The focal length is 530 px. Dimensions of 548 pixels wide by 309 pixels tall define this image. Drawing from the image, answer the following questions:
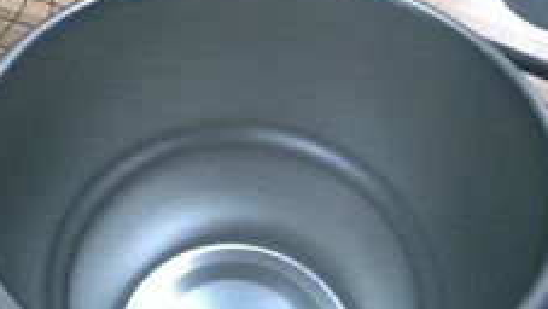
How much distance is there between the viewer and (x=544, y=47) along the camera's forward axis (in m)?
0.23

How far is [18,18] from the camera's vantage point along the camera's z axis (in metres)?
0.21

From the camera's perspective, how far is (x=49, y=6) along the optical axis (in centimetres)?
21.4

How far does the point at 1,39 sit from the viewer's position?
204 millimetres
